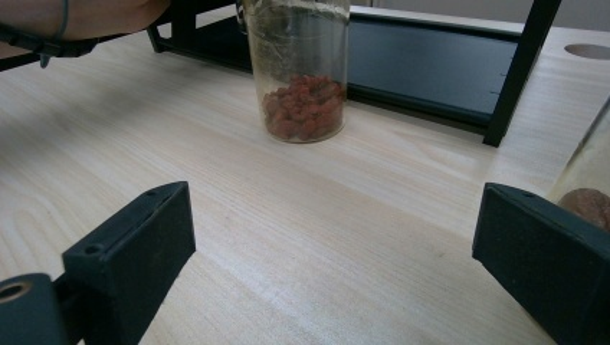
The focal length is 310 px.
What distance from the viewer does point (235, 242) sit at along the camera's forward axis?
15.9 cm

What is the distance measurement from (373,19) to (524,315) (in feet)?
1.263

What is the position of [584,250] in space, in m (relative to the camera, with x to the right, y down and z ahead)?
(0.055, 0.015, 0.061)

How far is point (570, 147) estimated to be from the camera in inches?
8.06

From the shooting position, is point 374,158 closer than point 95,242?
No

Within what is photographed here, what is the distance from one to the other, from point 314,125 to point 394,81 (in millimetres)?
104

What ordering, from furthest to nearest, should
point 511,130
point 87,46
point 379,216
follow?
1. point 87,46
2. point 511,130
3. point 379,216

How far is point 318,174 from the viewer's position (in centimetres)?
19.7

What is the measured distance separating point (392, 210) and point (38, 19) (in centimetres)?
28.3

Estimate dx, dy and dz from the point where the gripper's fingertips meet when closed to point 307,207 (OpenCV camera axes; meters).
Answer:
(-0.007, 0.013, 0.062)

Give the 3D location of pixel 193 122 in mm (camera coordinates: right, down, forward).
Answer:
(-90, -40, 253)

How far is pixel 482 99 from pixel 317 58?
138 millimetres

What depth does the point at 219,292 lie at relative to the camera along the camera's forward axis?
0.138 m

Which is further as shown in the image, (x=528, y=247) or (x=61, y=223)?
(x=61, y=223)

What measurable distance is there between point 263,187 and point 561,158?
188mm

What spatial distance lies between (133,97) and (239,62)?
108 millimetres

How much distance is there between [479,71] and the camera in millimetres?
280

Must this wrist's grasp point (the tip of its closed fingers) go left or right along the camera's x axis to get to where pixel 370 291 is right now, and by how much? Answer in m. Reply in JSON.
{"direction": "right", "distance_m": 0.020}

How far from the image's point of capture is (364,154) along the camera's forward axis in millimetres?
210

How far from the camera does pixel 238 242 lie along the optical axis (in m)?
0.159

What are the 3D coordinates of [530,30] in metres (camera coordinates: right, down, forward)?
(0.119, -0.075, 0.163)

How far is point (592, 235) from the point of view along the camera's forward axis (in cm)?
6.4

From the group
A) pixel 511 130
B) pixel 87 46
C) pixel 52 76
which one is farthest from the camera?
pixel 52 76

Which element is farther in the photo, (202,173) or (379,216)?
(202,173)

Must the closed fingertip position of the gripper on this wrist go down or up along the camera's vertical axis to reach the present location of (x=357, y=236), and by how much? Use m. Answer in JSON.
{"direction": "down", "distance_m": 0.026}

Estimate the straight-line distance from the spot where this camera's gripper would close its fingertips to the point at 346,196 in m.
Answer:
0.070

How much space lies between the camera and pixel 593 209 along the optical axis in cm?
9.8
